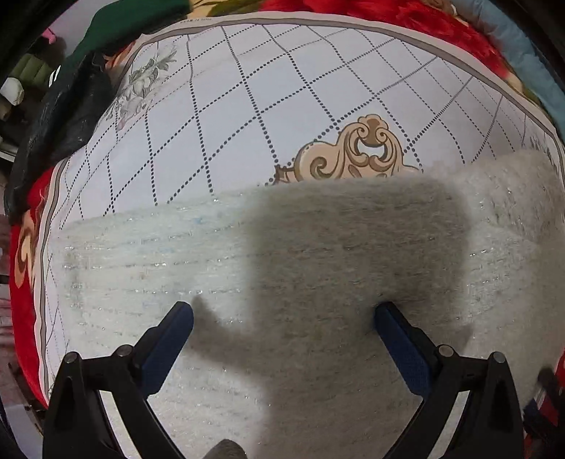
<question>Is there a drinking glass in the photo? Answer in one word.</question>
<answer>No</answer>
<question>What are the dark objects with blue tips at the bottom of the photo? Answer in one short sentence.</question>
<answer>They are the fingers of a gripper.</answer>
<question>Given pixel [142, 111] and pixel [308, 357], return the one closer to the camera.</question>
<answer>pixel [308, 357]</answer>
<question>Can you tell if pixel [312, 48] is closer to the camera than pixel [421, 318]? Reply YES or NO.</question>
<answer>NO.</answer>
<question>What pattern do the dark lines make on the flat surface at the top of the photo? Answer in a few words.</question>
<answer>A diamond lattice of dotted lines</answer>
